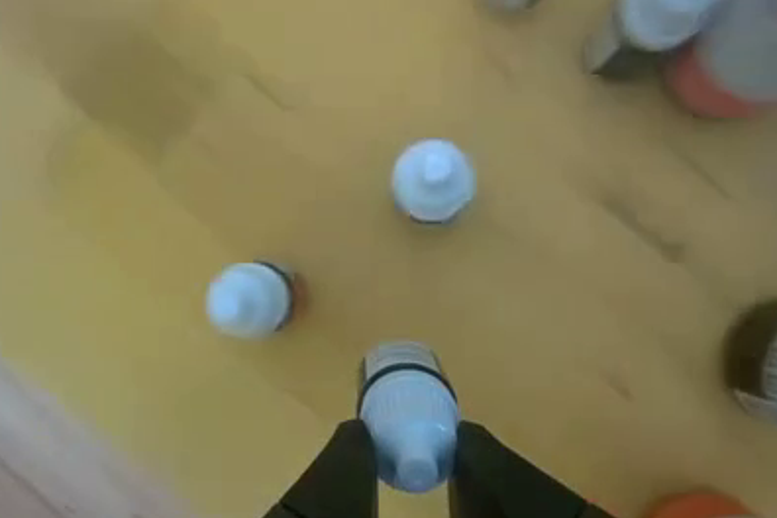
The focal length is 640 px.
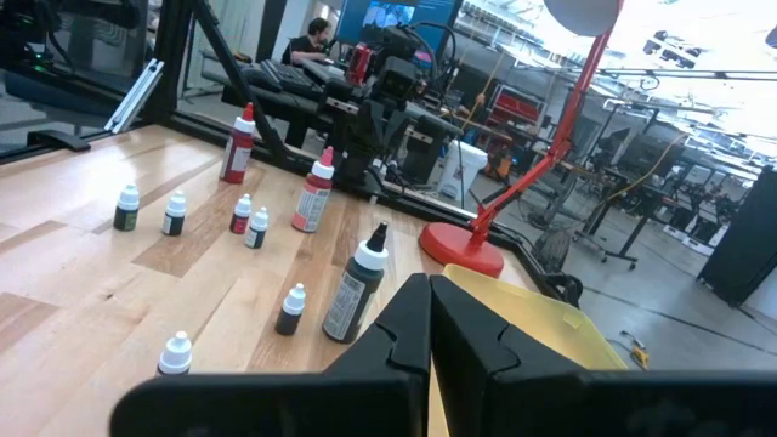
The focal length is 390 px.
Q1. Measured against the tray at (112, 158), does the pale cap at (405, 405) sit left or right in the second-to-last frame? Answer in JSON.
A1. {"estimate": "right"}

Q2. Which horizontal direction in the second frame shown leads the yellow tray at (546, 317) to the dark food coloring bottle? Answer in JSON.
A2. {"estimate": "left"}

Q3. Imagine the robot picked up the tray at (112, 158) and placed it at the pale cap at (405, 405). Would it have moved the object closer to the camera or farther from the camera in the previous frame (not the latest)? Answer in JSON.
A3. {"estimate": "closer"}

